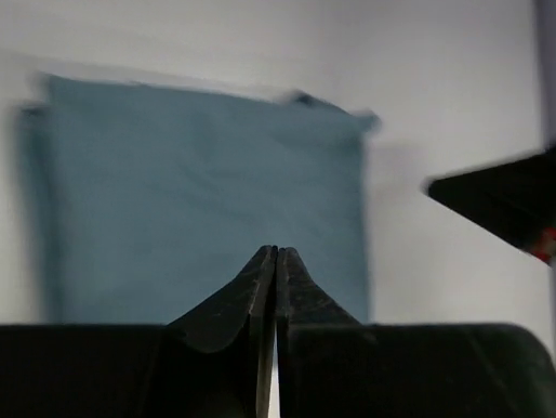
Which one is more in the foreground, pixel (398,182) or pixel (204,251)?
Going with pixel (204,251).
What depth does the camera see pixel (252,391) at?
About 6.0 cm.
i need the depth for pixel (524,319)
That's 55.8 cm.
